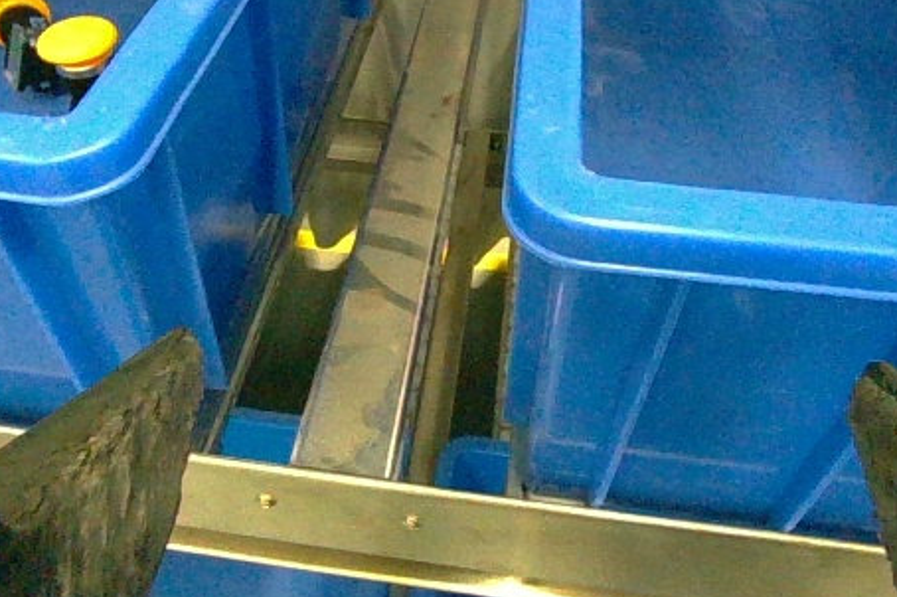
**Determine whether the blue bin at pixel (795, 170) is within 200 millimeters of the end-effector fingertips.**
no

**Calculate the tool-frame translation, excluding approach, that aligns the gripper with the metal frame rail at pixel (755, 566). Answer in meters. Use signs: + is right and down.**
[0.098, 0.179]

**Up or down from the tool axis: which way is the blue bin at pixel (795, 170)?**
down

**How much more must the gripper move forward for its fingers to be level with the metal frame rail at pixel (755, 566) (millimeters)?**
94

